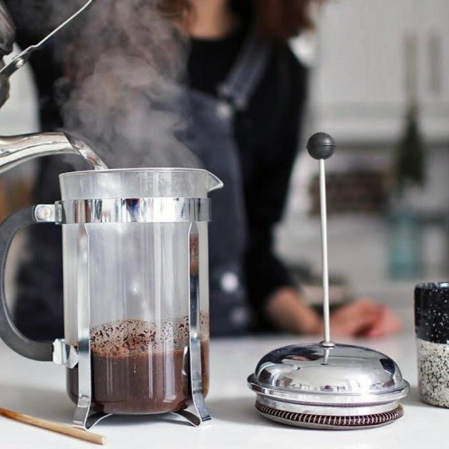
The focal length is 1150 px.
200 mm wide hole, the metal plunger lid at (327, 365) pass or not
Yes
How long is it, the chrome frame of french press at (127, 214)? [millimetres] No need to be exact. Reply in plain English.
Around 151 mm long.
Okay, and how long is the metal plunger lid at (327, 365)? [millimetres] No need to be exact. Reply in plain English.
About 199 mm, I think.
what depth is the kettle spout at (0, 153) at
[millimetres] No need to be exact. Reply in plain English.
The depth is 844 mm.
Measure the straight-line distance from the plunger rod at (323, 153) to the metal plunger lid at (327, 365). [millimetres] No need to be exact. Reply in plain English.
About 148 mm.
